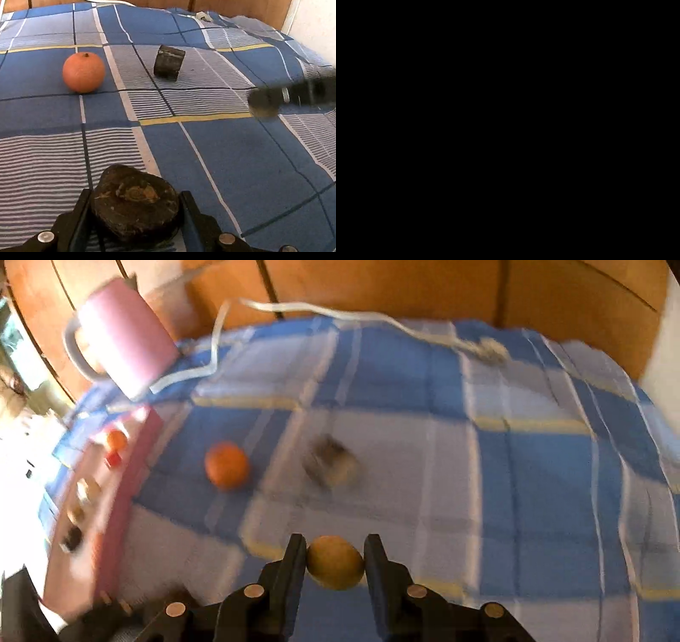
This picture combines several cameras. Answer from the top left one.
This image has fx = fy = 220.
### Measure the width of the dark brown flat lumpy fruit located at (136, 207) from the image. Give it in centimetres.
4.3 centimeters

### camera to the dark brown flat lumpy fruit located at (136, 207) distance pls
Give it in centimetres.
9.5 centimeters

